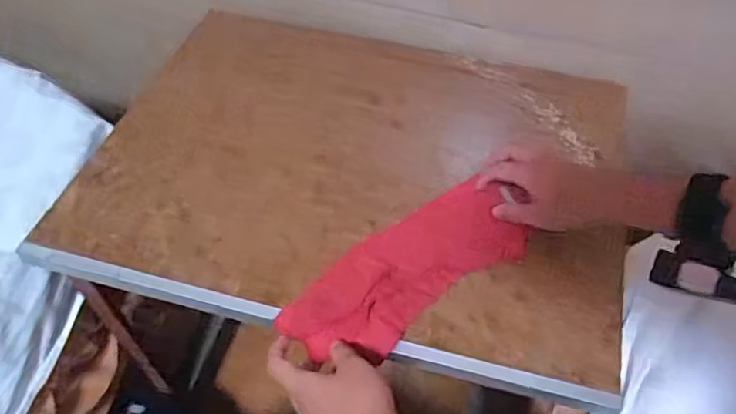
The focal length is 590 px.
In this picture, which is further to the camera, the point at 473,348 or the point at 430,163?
the point at 430,163

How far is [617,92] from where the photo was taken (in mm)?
783

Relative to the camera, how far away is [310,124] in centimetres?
72.4

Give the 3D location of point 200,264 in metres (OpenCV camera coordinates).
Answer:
(-0.166, 0.058, 0.593)

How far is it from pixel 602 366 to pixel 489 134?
314mm

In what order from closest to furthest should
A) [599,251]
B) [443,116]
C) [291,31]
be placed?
1. [599,251]
2. [443,116]
3. [291,31]

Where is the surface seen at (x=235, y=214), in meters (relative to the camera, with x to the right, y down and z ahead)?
(-0.141, 0.008, 0.634)

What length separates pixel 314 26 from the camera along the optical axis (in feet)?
2.860

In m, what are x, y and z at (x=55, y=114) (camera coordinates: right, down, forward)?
(-0.382, -0.113, 0.735)

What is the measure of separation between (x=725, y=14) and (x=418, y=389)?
22.05 inches

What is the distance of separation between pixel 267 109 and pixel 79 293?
12.01 inches

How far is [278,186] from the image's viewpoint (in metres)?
0.661

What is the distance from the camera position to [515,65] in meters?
0.803

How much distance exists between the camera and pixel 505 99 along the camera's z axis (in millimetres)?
772

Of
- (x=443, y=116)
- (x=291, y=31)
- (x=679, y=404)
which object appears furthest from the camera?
(x=291, y=31)

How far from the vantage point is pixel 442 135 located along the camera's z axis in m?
0.723

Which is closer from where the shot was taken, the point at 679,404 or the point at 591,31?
the point at 679,404

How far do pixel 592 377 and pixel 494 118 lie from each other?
0.351 metres

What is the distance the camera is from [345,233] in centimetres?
62.3

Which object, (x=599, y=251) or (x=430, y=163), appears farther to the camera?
(x=430, y=163)

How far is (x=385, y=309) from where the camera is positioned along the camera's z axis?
1.806ft

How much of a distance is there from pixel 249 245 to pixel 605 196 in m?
0.352

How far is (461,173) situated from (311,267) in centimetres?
21.1
